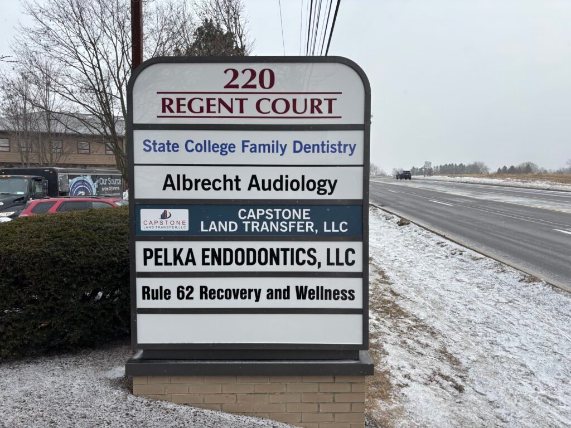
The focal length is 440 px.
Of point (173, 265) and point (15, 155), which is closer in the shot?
point (173, 265)

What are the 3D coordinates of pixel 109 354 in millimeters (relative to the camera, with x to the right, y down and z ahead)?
(-1708, 1361, 4230)

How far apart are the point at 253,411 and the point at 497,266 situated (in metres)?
7.63

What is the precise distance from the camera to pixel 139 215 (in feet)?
11.5

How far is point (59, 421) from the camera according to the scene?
3.12 meters

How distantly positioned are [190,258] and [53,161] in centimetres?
4236

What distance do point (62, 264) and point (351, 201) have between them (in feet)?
8.55

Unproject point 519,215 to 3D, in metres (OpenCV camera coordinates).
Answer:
(10.58, 0.09, 19.67)

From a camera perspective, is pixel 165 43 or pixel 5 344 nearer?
pixel 5 344

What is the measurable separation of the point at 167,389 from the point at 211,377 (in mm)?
368

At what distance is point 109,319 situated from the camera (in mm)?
4234

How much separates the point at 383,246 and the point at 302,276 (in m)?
9.34

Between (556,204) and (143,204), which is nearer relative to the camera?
(143,204)

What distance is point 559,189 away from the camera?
117ft

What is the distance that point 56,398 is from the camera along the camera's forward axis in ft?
11.1

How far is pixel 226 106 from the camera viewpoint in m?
3.50

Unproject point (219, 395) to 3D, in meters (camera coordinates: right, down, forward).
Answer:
(-0.52, 1.45, 3.48)

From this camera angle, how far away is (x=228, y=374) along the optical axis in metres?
3.45

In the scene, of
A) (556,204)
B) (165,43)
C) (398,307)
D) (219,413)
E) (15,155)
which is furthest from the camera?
(15,155)

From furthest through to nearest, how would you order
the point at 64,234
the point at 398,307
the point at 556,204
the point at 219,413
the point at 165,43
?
1. the point at 556,204
2. the point at 165,43
3. the point at 398,307
4. the point at 64,234
5. the point at 219,413

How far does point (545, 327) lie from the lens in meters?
6.24

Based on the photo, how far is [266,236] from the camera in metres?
3.51

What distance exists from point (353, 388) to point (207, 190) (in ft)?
6.45
